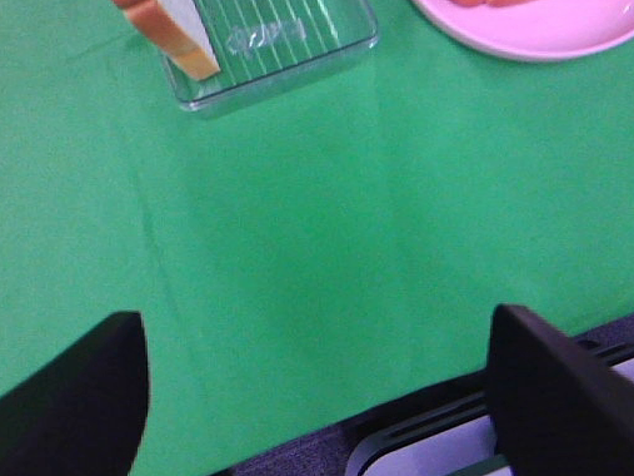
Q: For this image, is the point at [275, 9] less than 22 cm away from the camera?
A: No.
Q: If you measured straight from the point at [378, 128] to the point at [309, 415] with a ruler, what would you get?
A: 19.0 cm.
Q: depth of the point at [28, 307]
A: 39.3 cm.
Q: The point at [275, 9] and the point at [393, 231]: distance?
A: 17.4 cm.
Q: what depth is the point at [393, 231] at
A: 40.7 cm.
